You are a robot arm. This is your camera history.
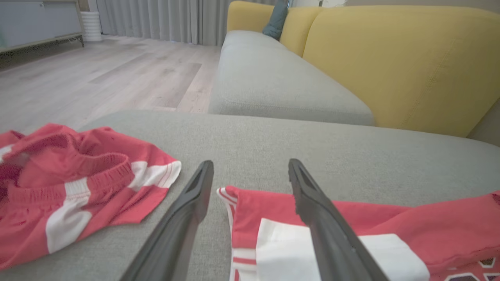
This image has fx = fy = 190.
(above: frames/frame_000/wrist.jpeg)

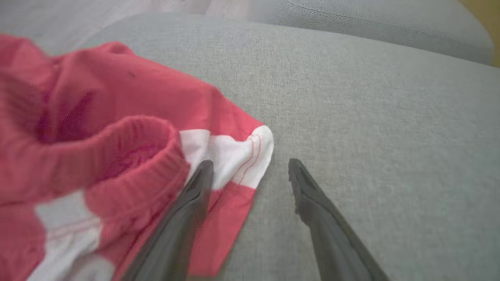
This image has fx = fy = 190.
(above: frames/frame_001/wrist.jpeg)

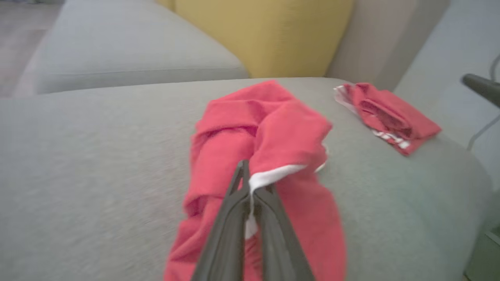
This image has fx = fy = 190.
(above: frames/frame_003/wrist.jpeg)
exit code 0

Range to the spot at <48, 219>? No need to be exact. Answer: about 14 cm
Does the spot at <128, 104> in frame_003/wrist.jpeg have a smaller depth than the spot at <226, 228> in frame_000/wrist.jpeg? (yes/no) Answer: no
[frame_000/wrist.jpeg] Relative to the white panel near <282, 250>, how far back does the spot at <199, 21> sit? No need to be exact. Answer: about 297 cm
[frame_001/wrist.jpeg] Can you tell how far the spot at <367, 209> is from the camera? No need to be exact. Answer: about 11 cm
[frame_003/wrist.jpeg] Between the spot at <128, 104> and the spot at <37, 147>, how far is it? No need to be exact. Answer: about 12 cm
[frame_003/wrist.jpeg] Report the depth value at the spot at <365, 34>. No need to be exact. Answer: about 66 cm
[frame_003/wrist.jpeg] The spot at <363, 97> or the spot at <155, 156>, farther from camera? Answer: the spot at <363, 97>
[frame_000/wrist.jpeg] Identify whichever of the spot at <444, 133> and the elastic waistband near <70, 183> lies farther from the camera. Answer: the spot at <444, 133>
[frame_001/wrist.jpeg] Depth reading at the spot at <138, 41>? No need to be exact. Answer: about 19 cm
